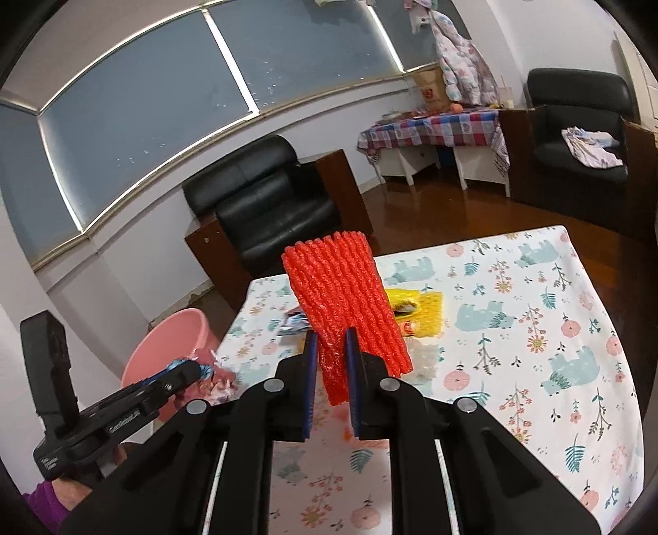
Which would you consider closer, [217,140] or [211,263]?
[211,263]

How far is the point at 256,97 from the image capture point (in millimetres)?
1500

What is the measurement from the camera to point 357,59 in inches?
67.06

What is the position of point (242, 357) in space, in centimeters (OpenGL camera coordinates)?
(-12.0, -11.8, -32.0)

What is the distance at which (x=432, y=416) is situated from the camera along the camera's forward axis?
6.7 cm

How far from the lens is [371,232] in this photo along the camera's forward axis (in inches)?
57.29

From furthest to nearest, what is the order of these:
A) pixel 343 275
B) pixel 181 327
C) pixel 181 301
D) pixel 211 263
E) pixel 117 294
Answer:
pixel 181 301, pixel 117 294, pixel 211 263, pixel 181 327, pixel 343 275

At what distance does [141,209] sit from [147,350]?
148.4cm

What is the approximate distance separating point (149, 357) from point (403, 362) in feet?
1.660

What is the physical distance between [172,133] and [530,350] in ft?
6.606

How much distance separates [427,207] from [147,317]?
7.428ft

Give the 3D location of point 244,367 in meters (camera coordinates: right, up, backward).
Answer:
(-0.113, -0.127, -0.304)

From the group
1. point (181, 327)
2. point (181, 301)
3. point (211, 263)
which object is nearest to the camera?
point (181, 327)

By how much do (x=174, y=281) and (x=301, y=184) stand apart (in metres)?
1.217

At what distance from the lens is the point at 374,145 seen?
1939 millimetres

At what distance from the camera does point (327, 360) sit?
127mm

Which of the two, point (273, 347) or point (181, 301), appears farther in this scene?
point (181, 301)

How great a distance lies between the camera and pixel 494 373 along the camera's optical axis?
0.562 ft

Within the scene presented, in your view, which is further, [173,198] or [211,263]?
[173,198]

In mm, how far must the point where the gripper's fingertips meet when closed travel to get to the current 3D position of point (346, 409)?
122

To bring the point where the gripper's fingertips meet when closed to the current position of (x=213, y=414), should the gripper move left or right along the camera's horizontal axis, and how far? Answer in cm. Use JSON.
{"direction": "left", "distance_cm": 3.8}

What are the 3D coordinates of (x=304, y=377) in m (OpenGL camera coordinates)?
(-0.009, -0.038, -0.085)

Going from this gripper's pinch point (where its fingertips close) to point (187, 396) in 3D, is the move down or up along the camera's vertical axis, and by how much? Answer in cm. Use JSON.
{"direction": "down", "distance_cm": 7.1}

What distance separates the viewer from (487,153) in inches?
46.38

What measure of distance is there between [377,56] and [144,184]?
7.629 ft

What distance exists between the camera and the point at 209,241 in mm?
1051

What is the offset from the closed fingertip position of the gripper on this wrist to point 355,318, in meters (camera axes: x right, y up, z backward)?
(0.013, 0.011, -0.009)
